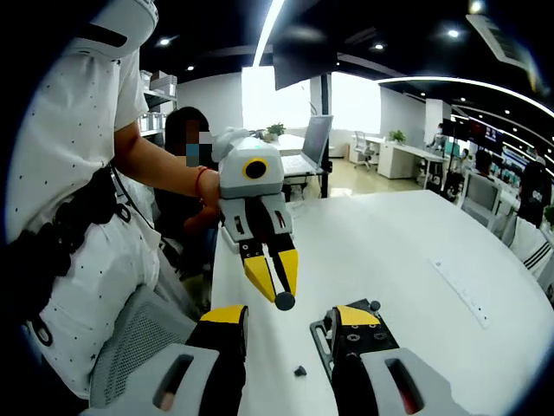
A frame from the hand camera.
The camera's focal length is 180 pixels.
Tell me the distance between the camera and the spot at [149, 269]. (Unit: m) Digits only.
0.22
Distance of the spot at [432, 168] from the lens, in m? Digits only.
2.96
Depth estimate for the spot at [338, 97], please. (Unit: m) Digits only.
3.83
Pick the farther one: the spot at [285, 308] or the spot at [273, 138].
spot at [273, 138]
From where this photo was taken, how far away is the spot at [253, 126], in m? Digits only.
3.96
